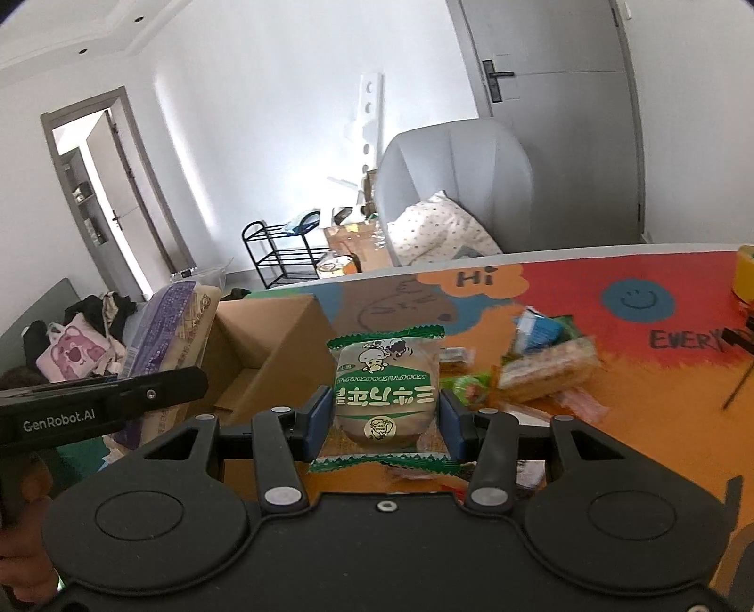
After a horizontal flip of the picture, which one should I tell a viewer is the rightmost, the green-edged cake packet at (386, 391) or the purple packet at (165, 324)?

The purple packet.

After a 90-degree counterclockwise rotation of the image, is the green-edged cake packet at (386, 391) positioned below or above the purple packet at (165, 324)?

Above.

